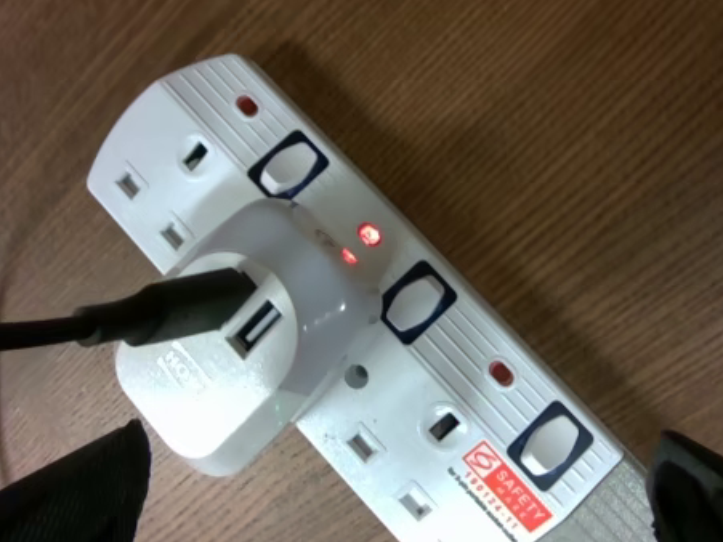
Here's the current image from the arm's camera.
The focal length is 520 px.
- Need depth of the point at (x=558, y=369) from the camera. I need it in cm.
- 15.7 centimeters.
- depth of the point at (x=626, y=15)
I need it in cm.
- 14.1 centimeters.
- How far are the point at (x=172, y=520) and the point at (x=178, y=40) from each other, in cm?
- 17.8 centimeters.
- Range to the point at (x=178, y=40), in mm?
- 186 millimeters.
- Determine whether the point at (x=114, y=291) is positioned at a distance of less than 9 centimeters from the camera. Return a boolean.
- False
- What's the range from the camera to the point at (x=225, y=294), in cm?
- 11.5 centimeters.
